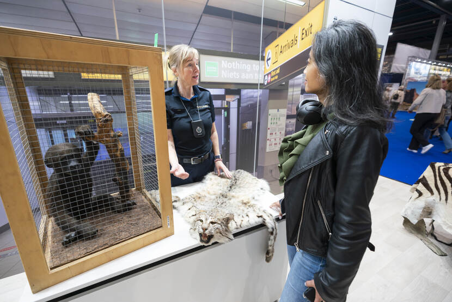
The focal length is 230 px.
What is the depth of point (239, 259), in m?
1.146
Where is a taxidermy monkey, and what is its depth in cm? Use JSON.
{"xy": [75, 188], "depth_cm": 90.9}
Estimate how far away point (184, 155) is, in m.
1.528
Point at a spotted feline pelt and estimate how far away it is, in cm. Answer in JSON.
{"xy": [227, 208], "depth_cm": 110.8}
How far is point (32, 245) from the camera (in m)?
0.729
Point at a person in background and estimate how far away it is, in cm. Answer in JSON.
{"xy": [190, 121], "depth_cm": 147.4}
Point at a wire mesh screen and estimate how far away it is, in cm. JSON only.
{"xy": [145, 128], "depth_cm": 98.0}
